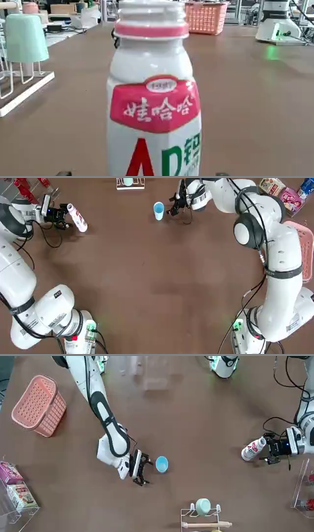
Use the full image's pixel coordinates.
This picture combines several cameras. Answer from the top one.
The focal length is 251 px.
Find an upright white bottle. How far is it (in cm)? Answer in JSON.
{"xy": [154, 131], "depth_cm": 13.1}
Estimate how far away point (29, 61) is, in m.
0.471
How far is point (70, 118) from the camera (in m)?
0.427
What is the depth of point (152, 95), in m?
0.126
